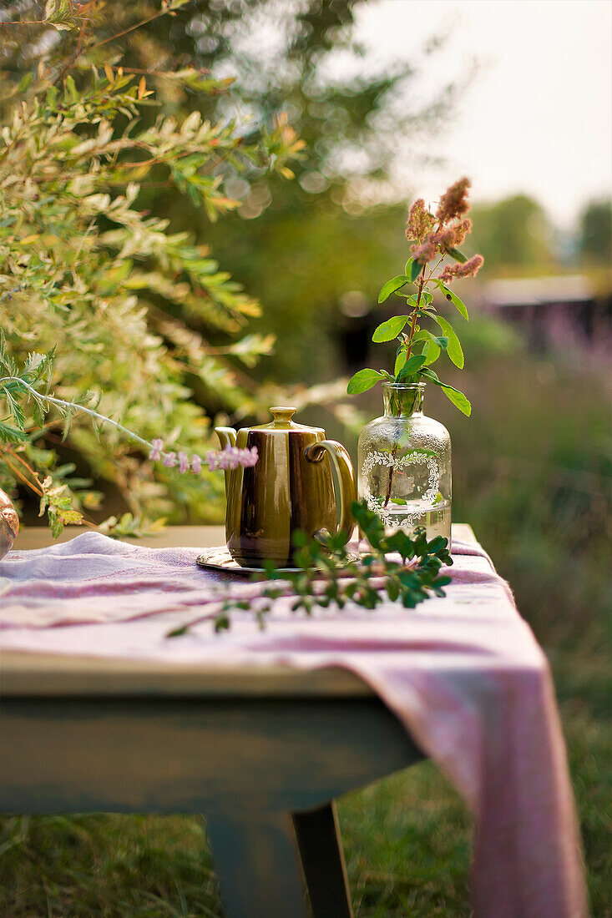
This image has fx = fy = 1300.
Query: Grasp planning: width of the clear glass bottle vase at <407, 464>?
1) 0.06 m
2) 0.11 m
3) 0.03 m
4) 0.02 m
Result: 2
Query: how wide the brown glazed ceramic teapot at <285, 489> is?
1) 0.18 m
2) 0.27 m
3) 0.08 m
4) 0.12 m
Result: 1
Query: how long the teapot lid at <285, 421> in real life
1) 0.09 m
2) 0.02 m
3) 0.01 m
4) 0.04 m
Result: 1
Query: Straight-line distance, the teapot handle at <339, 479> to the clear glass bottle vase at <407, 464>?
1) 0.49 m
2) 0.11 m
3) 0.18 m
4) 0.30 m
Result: 2
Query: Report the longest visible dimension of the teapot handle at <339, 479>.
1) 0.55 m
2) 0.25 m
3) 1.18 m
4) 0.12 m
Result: 4
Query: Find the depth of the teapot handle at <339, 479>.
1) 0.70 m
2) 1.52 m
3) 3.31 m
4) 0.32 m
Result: 2
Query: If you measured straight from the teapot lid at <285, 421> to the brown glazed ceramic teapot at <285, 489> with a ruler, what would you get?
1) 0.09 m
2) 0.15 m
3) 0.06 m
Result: 1
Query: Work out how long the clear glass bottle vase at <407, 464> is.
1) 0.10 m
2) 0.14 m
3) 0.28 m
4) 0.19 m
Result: 4
